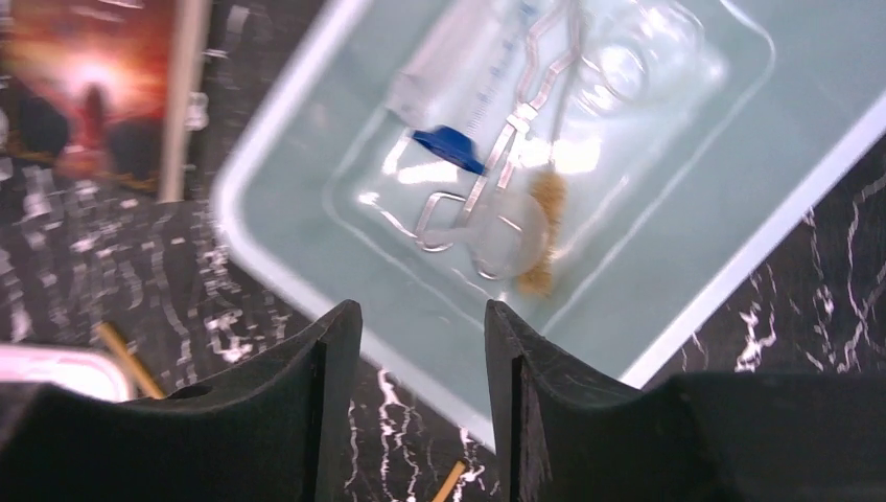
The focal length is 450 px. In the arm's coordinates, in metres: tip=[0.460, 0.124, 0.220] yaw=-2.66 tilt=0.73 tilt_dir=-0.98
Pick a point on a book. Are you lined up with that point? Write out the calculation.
Book: at (102, 56)
Spot straight below the gripper: (456, 240)
Error right in the image ≈ -0.262 m
Error up in the image ≈ 0.138 m
Image right, in the arm's axes = (cos(yaw), sin(yaw)) = (cos(-2.66), sin(-2.66)) = (-0.886, -0.463)
Image up, in the arm's axes = (-sin(yaw), cos(yaw)) = (0.463, -0.886)
Move = error right × image right + error up × image up = -0.262 × (-0.886, -0.463) + 0.138 × (0.463, -0.886) = (0.296, -0.001) m
Target = tip + move = (0.460, 0.124) + (0.296, -0.001) = (0.756, 0.123) m
Length of the move = √(0.296² + (-0.001)²) = 0.296 m
Lined up (within 0.02 m)? 0.296 ≥ 0.02, so no
